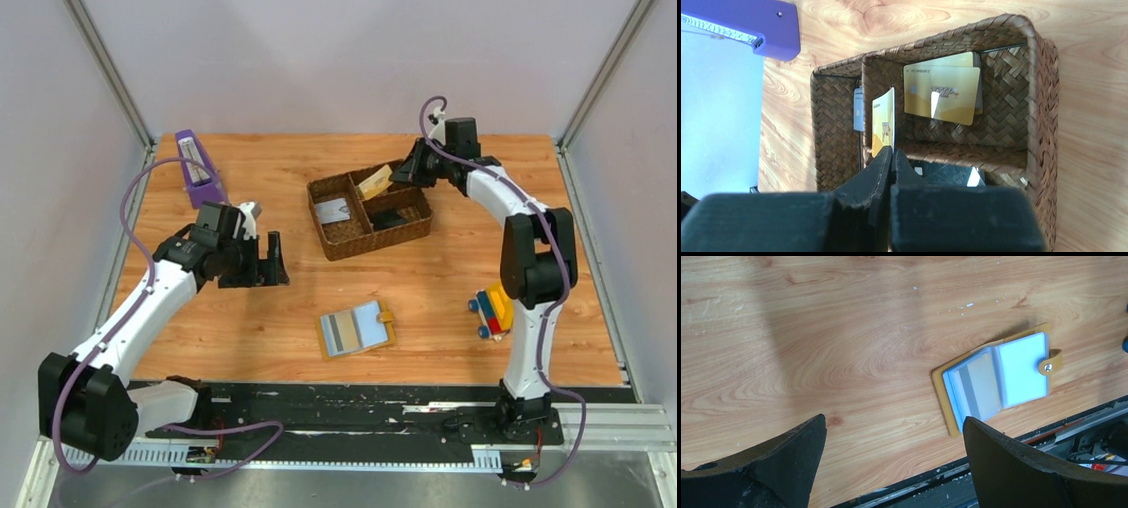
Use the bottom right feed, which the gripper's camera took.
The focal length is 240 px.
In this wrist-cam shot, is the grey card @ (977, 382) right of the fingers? Yes
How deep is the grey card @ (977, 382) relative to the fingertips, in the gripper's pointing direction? 11.8 centimeters
